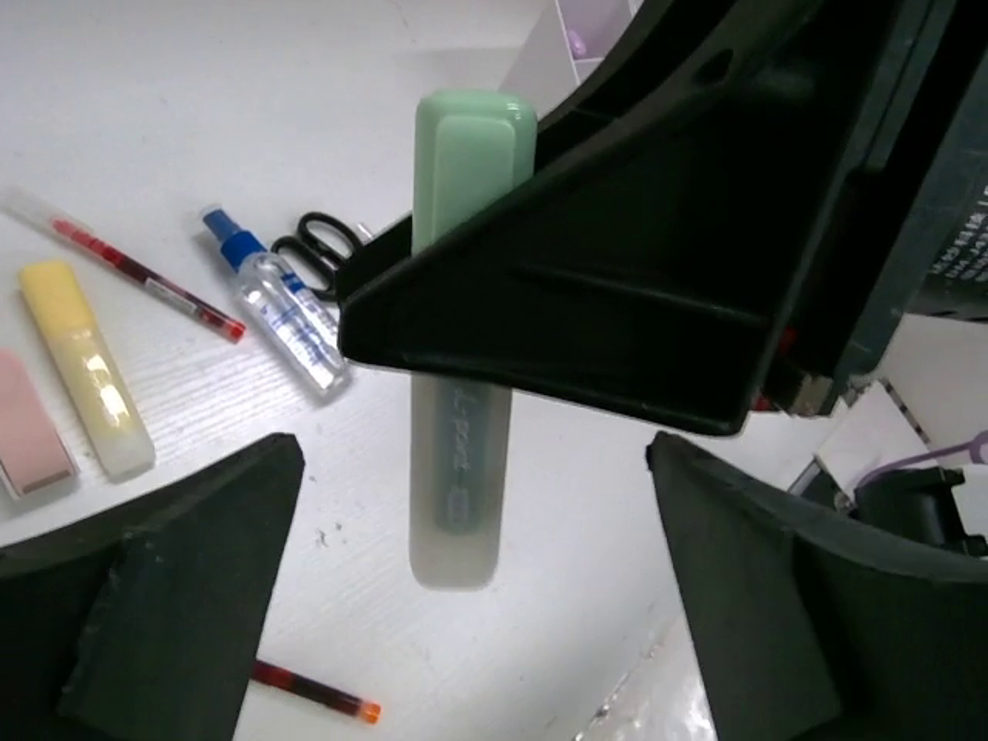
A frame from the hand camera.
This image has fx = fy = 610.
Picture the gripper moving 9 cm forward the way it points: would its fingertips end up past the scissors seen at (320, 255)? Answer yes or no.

No.

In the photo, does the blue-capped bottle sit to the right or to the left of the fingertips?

Left.

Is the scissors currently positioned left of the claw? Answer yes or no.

Yes.

